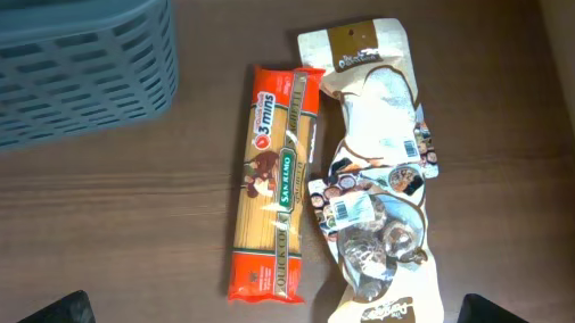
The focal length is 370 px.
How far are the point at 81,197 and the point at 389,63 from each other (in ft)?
1.45

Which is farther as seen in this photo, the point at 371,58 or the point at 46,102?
the point at 371,58

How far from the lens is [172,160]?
471 mm

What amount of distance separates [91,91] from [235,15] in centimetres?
27.3

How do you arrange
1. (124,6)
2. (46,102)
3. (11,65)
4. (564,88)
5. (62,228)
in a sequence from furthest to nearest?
(564,88) → (62,228) → (46,102) → (11,65) → (124,6)

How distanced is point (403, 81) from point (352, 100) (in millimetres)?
89

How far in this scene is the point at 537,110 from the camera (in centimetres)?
56.9

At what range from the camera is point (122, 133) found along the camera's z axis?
0.47m

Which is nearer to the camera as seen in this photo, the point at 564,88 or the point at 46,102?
the point at 46,102

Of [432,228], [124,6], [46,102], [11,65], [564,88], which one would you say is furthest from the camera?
[564,88]

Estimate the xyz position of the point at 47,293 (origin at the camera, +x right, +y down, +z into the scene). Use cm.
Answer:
(-28.1, 15.5, 41.4)

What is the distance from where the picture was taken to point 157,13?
0.25m

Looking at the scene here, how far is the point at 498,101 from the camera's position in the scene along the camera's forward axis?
561 mm

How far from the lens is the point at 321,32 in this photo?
51.8 cm

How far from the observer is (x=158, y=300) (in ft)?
1.41

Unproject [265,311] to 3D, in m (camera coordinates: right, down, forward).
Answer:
(-0.027, 0.184, 0.445)

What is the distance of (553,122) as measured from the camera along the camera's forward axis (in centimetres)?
56.8

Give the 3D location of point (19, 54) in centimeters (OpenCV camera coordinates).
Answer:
(-17.5, -7.0, 23.8)

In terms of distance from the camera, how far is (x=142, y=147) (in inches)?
18.47

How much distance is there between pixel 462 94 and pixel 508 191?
0.15 m

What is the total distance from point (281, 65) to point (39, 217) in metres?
0.37

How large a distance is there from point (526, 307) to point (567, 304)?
2.45 inches

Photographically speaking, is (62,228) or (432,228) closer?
(62,228)
